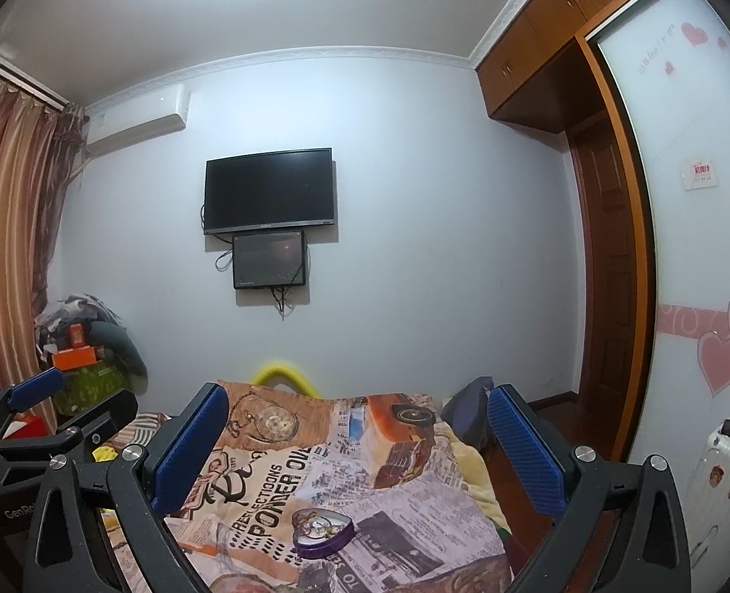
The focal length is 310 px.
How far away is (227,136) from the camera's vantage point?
61.00 inches

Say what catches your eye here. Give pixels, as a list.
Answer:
- white suitcase (724, 495)

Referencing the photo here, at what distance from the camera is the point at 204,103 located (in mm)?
1510

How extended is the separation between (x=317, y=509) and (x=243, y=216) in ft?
4.81

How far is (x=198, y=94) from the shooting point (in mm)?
1498

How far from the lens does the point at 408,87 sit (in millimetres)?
1661

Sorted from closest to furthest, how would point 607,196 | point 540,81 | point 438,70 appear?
point 540,81 < point 607,196 < point 438,70

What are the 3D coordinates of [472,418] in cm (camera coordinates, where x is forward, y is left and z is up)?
(144.5, -56.5, -63.4)

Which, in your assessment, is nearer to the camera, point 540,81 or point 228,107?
point 540,81

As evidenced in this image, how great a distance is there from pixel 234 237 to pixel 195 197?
1.287 ft

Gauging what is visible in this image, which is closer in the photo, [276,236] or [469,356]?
[276,236]

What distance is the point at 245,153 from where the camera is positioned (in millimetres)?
1571

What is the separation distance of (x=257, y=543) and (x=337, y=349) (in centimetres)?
134.9

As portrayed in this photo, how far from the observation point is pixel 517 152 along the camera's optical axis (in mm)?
1763

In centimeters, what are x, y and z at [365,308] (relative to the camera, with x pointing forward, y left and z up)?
(168.5, -0.4, -6.8)

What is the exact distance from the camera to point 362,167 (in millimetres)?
1652

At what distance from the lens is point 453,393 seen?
5.819 feet

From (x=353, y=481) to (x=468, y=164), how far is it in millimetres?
1811
